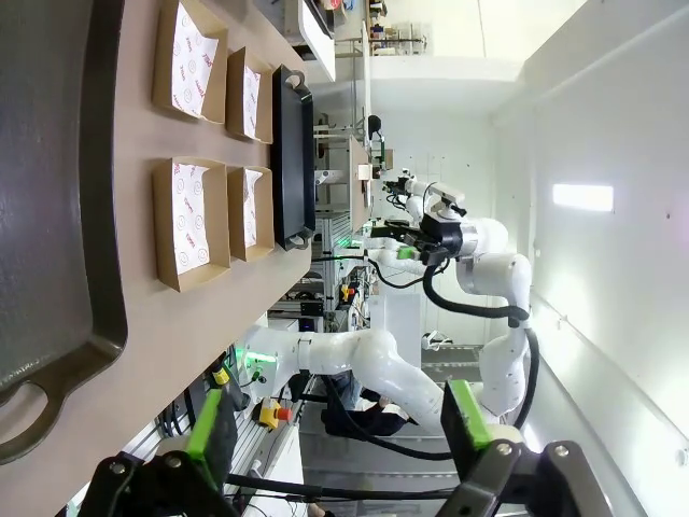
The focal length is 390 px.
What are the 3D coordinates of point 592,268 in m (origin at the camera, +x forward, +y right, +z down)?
(2.684, 1.987, 0.042)

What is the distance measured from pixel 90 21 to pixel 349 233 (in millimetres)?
2594

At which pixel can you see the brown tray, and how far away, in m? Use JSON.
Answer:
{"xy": [55, 162], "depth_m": 0.232}

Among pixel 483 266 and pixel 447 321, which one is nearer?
pixel 483 266

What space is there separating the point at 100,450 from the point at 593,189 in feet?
10.944

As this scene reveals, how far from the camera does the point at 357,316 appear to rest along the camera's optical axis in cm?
297.8

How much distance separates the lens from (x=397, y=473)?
353.0 cm

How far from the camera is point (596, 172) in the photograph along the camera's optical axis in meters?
2.578

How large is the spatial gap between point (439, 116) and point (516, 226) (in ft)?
5.478

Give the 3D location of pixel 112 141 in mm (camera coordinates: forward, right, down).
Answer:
(266, -188, -99)

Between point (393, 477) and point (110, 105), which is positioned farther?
point (393, 477)

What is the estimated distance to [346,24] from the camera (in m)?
3.443

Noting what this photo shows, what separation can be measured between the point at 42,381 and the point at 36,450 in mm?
58

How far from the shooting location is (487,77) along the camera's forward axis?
3.881 m

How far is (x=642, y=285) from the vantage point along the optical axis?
201.3 cm

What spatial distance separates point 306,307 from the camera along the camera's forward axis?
2.749 meters

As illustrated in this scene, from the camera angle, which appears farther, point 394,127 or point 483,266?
point 394,127

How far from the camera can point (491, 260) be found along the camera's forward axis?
0.795 metres
